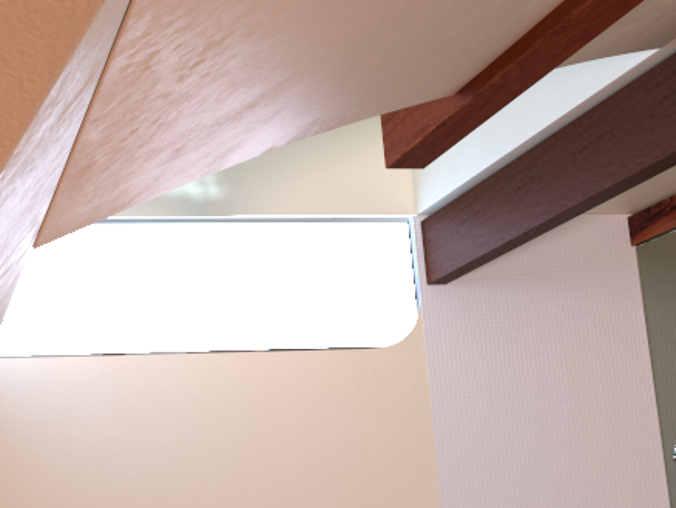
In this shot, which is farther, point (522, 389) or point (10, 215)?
point (522, 389)

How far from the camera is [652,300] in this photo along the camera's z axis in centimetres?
627

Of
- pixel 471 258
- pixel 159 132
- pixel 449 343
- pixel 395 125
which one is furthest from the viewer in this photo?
pixel 449 343

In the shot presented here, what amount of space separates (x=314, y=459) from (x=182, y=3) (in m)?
4.65

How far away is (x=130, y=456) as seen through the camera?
17.9 feet

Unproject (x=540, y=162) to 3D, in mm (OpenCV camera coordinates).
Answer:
(722, -323, 5012)

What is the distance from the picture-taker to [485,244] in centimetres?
546

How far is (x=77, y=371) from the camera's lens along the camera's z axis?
216 inches

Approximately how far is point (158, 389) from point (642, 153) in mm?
2242

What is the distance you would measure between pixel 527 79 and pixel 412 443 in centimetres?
319

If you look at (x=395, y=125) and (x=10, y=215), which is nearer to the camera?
(x=10, y=215)

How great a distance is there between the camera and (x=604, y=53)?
372 cm

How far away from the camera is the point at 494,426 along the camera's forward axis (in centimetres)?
597

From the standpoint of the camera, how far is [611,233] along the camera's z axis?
21.0 ft

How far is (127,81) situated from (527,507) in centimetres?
490

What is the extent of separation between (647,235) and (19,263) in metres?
4.80

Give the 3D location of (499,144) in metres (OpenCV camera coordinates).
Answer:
(0.61, -0.41, 5.32)

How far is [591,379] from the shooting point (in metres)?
6.17

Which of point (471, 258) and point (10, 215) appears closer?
point (10, 215)

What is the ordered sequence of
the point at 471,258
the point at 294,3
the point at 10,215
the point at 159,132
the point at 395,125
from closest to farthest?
1. the point at 10,215
2. the point at 294,3
3. the point at 159,132
4. the point at 395,125
5. the point at 471,258

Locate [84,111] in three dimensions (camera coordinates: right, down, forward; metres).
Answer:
(-0.24, -0.14, 1.30)

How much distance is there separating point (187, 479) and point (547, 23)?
10.9 feet

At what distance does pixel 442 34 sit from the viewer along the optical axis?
2.26 m
